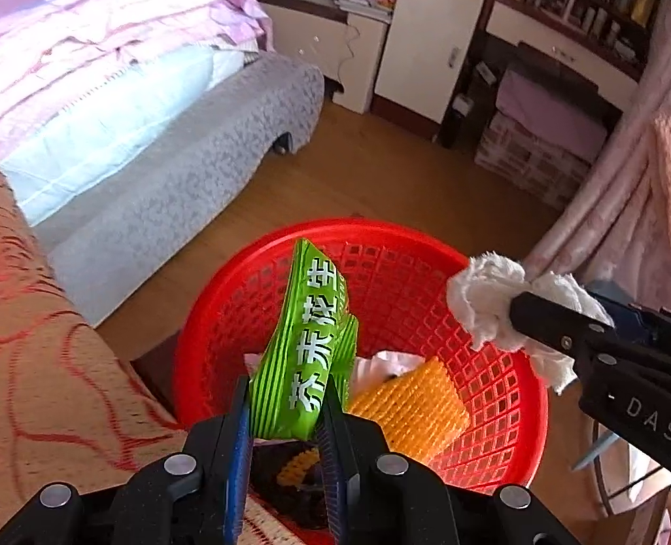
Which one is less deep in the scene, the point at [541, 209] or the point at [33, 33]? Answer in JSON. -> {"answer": "point at [33, 33]"}
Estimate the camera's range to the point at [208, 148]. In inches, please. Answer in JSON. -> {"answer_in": 31.0}
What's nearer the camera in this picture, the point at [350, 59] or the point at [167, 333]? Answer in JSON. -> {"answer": "point at [167, 333]"}
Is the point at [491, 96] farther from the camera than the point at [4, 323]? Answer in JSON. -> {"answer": true}
